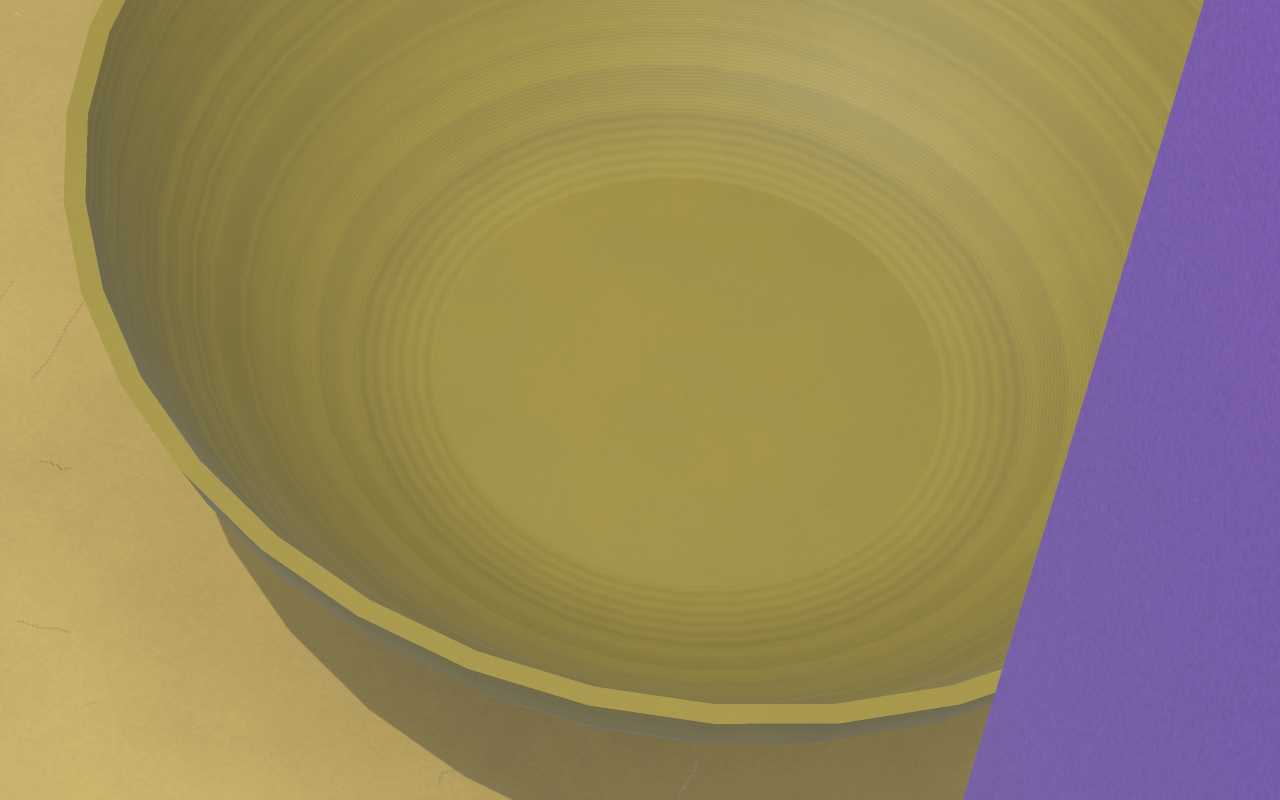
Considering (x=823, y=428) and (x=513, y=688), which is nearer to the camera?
(x=513, y=688)

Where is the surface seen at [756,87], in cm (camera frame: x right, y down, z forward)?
(1.9, -5.0, 64.1)

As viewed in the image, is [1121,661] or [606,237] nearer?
[1121,661]

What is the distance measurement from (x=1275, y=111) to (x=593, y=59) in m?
0.324

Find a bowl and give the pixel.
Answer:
(628,323)

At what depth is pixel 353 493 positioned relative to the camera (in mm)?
584

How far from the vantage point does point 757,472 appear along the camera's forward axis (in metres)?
0.602

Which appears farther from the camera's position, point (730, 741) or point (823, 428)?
point (823, 428)

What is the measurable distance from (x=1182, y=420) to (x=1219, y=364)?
12mm

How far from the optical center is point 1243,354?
0.336m

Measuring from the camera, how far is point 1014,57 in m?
0.631

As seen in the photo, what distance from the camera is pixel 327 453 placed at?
587 mm

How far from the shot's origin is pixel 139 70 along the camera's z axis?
58.4cm

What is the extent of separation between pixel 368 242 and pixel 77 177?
2.70 inches

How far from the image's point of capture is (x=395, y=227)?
62.0 centimetres

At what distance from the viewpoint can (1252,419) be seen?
337 mm

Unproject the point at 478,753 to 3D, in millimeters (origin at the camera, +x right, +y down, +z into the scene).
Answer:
(-23, 51, 573)

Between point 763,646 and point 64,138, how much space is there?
144 millimetres
